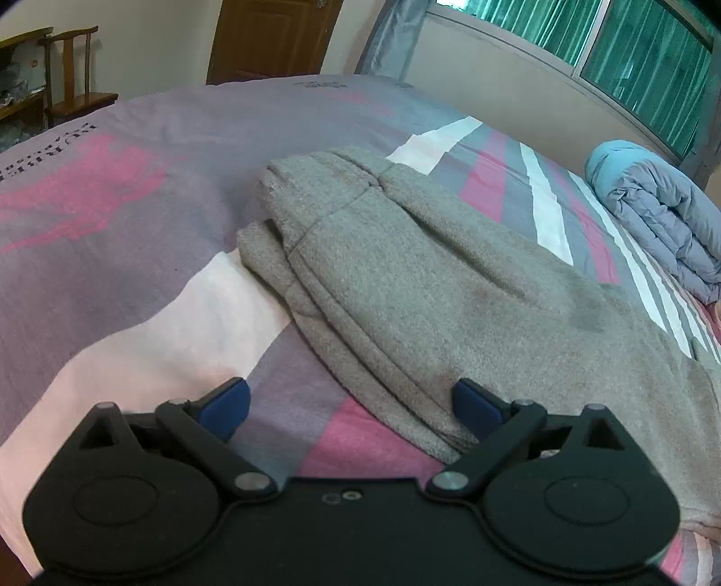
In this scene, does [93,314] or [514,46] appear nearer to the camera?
[93,314]

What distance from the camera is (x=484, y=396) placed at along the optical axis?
11.1 cm

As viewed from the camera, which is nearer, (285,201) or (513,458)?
(513,458)

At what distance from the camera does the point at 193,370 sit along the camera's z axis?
0.119m

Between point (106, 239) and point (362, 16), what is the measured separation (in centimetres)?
175.3

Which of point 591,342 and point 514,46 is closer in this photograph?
point 591,342

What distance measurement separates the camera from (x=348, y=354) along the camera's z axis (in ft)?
0.466

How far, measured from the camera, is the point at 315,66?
1.436m

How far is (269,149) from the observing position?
0.278 m

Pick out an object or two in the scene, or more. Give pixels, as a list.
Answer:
- wooden chair (72, 76)

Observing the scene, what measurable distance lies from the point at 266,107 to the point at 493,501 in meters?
0.460

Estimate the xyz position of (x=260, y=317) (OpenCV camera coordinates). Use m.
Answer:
(-0.043, 0.006, 0.150)

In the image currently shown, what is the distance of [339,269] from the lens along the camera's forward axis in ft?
0.478

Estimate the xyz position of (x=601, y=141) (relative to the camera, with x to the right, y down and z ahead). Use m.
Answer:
(1.202, -0.787, 1.147)

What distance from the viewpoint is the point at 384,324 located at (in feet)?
0.457

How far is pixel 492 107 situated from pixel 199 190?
1576 mm

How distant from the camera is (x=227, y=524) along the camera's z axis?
0.151 feet

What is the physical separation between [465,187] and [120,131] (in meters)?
0.384
